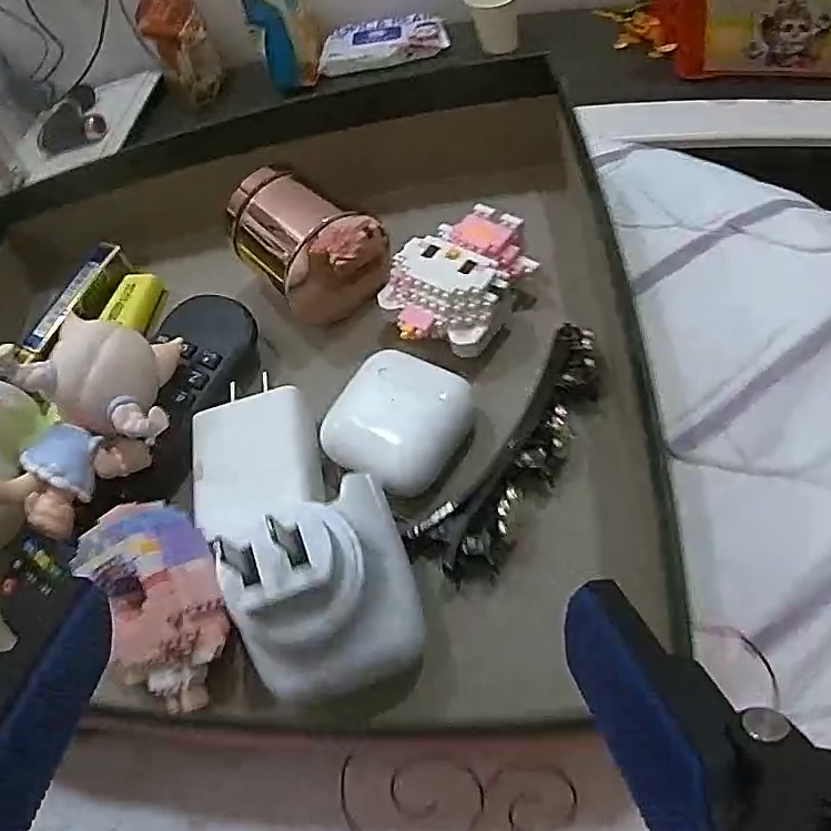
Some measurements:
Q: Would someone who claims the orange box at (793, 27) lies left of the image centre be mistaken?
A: yes
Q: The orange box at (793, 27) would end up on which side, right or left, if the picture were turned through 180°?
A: left
